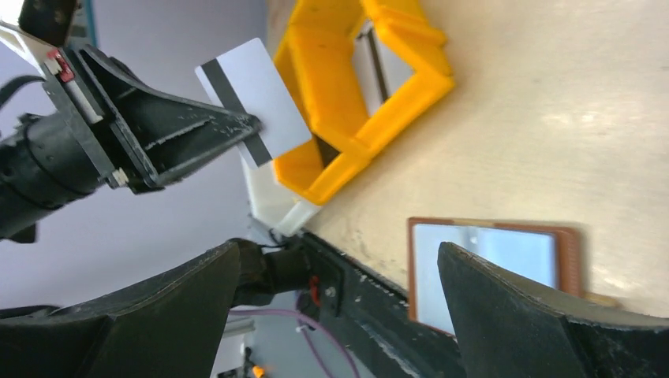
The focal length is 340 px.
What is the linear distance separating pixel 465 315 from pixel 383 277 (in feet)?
0.953

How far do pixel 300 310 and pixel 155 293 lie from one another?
0.506 m

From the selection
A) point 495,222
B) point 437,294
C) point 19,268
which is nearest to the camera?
point 495,222

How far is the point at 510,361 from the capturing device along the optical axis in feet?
0.276

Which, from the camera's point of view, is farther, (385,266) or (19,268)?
(19,268)

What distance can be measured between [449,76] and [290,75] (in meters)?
0.246

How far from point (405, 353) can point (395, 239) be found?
0.392 feet

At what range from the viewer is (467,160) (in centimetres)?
28.5

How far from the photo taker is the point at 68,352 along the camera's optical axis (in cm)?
5.5

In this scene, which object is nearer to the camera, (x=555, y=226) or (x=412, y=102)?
(x=555, y=226)

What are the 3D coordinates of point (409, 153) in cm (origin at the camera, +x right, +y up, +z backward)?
(6.8, 4.0, -34.4)

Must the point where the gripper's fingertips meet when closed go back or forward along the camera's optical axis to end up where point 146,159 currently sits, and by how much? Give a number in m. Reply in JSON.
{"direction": "forward", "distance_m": 0.078}

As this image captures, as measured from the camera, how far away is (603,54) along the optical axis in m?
0.199

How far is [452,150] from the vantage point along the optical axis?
29.8 cm

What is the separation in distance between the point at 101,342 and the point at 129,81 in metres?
0.213

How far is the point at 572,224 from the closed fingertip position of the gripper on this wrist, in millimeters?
167

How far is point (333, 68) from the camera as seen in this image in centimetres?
37.5

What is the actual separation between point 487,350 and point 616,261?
0.158 metres

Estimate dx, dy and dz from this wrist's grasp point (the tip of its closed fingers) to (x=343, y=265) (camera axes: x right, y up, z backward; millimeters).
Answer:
(5, -69, -306)

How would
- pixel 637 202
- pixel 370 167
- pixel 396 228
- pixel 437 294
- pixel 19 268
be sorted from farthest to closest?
1. pixel 19 268
2. pixel 370 167
3. pixel 396 228
4. pixel 437 294
5. pixel 637 202

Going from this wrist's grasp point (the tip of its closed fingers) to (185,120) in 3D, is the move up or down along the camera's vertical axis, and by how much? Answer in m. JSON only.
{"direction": "up", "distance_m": 0.078}

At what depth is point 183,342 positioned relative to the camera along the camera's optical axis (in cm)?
9.4

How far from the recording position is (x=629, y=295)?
195 millimetres

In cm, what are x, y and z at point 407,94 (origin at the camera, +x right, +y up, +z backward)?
(5.5, 8.2, -28.0)

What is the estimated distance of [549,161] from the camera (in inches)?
9.03

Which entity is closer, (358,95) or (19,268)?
(358,95)

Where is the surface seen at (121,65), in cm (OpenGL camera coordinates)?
(-16.3, 9.6, -25.2)
